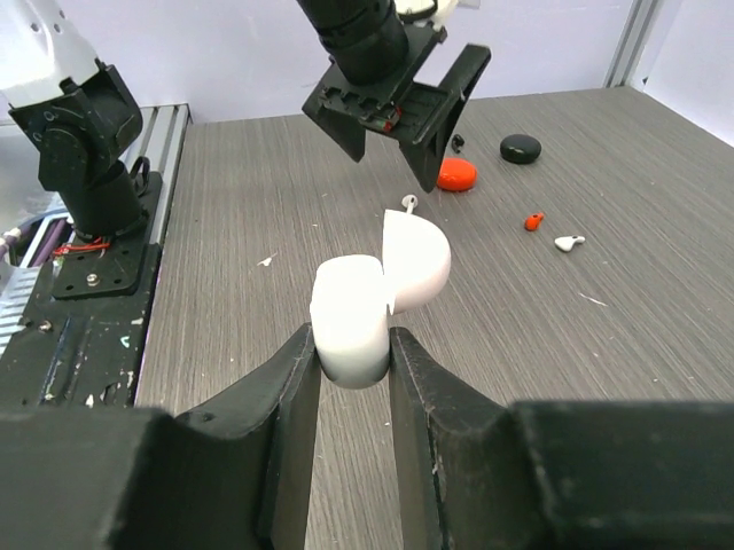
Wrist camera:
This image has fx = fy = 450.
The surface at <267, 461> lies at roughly 6.4 centimeters from the camera.
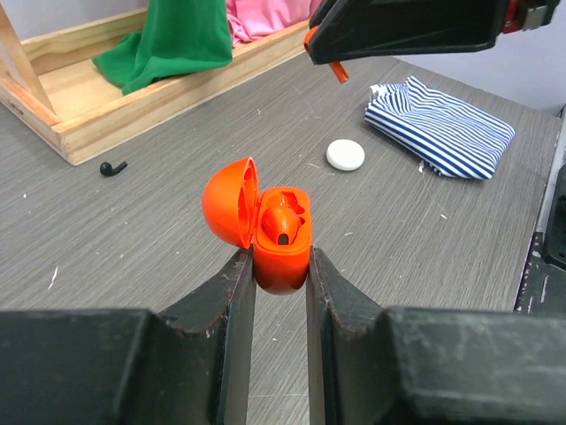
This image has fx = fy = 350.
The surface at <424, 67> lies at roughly 69.0 centimeters from the camera.
